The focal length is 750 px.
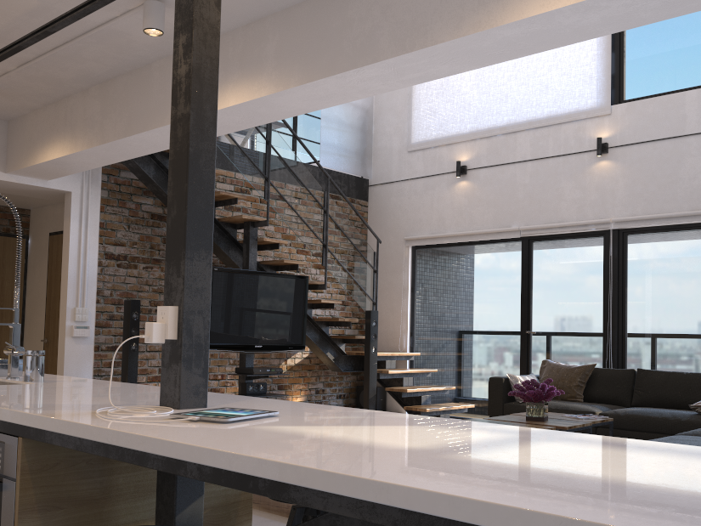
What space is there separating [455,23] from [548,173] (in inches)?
196

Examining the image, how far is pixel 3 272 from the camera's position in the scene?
8.12 m

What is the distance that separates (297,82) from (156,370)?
14.0 ft

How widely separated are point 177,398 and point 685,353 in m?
6.00

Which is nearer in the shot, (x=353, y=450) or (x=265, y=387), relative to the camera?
(x=353, y=450)

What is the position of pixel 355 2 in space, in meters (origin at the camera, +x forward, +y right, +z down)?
(3.74, 0.03, -1.27)

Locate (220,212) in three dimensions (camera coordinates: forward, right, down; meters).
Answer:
(8.05, -1.37, -0.54)

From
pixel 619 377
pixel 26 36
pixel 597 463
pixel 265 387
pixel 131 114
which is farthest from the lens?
pixel 265 387

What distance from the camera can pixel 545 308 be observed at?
313 inches

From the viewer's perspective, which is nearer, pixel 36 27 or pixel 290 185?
pixel 36 27

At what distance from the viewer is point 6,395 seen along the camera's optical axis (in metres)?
2.49

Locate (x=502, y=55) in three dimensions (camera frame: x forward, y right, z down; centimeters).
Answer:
(346, 70, -95)

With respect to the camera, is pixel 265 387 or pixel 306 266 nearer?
pixel 265 387

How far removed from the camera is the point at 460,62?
3.57 metres

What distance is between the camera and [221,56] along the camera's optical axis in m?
4.47

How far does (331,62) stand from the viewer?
3821 mm

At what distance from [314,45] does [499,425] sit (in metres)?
2.58

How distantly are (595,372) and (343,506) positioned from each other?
20.4ft

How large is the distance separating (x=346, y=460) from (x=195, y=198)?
1.13 meters

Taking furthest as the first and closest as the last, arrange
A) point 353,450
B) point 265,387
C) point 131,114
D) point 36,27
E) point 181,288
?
point 265,387, point 131,114, point 36,27, point 181,288, point 353,450

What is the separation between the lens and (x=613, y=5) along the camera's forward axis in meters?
2.91

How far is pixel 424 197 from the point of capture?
9133mm

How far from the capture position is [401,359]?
8.84 meters
